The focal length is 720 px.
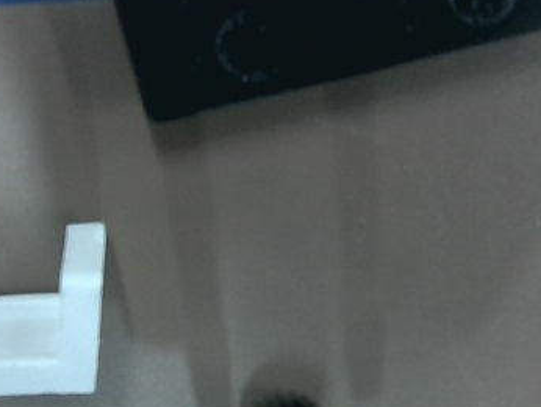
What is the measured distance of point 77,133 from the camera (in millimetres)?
145

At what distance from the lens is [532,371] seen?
0.181 m

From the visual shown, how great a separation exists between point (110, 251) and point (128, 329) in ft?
0.062

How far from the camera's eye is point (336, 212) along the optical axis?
15.9cm

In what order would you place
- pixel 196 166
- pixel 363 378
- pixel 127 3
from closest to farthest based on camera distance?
1. pixel 127 3
2. pixel 196 166
3. pixel 363 378

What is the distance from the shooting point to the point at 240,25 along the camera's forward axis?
5.27 inches

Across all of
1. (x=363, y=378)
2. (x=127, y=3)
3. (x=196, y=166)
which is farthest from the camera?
(x=363, y=378)

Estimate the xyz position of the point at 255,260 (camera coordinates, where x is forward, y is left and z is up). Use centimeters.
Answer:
(16.0, 0.3, -1.3)

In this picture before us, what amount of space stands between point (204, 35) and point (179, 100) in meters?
0.013

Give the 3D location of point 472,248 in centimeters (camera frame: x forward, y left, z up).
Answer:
(16.8, -4.7, -1.0)

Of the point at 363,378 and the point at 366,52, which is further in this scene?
the point at 363,378

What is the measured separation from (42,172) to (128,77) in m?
0.026

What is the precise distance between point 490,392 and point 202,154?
95 mm

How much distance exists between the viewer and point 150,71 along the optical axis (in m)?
0.134

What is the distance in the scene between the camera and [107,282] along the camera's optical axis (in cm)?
15.5

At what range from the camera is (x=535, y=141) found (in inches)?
6.38

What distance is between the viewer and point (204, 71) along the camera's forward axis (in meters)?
0.135

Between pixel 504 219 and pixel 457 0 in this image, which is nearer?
pixel 457 0

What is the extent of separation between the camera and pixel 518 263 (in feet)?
0.560

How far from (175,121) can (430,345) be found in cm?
8.1

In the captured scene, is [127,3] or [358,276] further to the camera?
[358,276]

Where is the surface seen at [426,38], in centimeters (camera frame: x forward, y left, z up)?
(14.0, -2.9, 3.1)

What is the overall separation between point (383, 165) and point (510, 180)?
0.030 m
